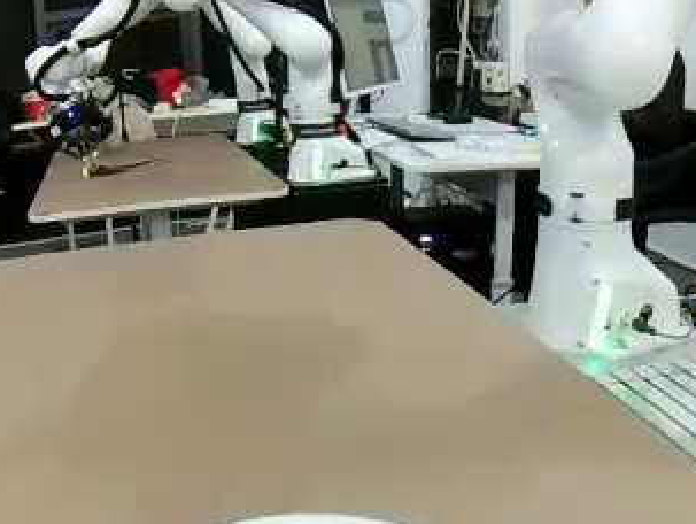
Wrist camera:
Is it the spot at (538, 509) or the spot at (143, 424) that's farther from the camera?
the spot at (143, 424)

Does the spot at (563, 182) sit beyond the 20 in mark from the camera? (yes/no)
yes

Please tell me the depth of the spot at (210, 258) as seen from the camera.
36.1 in or so.

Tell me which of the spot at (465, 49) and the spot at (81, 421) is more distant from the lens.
It would be the spot at (465, 49).

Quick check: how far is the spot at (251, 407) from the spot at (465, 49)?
Approximately 175.4 in.

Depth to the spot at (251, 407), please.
21.8 in from the camera.

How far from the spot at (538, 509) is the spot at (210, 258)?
They're about 22.5 in apart.

